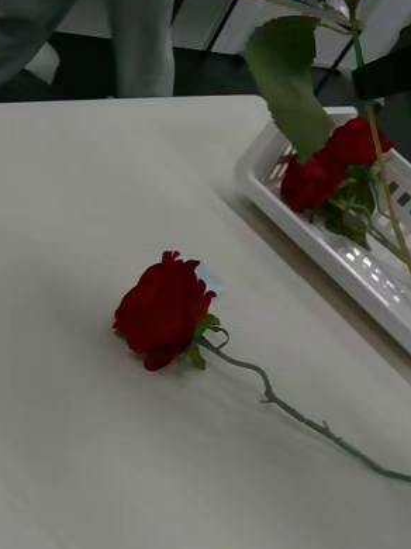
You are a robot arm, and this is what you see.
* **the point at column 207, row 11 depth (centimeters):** 332.8
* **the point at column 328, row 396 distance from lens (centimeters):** 52.5
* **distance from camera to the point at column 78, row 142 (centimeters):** 61.1
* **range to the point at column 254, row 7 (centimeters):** 360.4
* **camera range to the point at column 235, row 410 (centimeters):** 44.7
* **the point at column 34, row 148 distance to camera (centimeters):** 56.2
